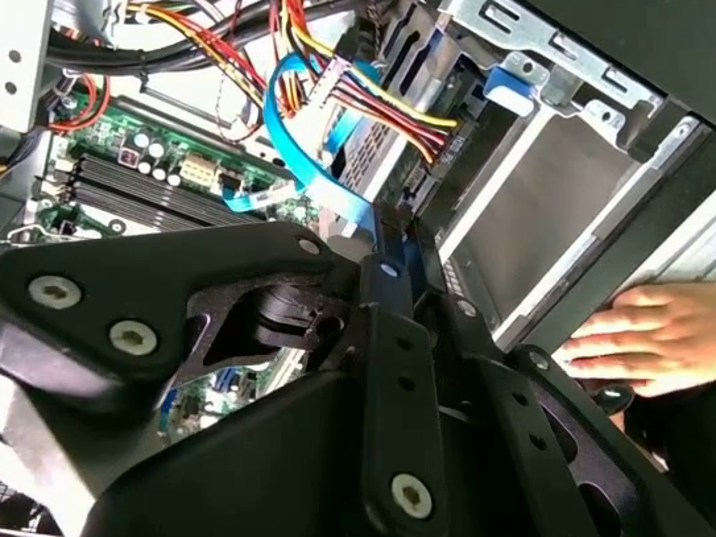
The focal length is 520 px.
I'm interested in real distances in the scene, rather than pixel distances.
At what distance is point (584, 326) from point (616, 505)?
16.00 inches

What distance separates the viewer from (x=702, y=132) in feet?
0.58

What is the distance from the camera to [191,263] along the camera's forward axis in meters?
0.09

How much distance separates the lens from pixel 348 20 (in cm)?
29.8

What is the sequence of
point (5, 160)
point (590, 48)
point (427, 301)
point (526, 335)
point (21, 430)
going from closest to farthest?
point (21, 430) → point (427, 301) → point (590, 48) → point (526, 335) → point (5, 160)

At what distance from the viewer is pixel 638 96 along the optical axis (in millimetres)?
169

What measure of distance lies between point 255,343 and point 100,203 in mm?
274

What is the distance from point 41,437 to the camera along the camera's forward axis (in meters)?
0.07

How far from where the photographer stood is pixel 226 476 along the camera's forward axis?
0.209 feet

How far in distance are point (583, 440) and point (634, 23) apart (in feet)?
0.40

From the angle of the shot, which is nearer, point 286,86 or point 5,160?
point 286,86

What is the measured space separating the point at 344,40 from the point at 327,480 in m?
0.13

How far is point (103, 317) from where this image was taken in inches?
2.80

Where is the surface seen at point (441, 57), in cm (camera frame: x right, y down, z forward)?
(3.1, -7.8, 19.3)

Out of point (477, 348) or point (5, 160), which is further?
point (5, 160)

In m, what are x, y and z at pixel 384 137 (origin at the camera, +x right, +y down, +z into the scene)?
(0.011, -0.053, 0.213)

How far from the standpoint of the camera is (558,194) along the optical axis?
262mm

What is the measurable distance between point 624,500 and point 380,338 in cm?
5.3

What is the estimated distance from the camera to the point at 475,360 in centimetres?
10.4

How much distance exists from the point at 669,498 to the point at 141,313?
0.10m

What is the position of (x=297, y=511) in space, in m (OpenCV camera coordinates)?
(-0.007, 0.030, 0.064)

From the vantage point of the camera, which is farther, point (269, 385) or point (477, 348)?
point (269, 385)

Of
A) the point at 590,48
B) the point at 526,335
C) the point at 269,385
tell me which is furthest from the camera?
the point at 269,385
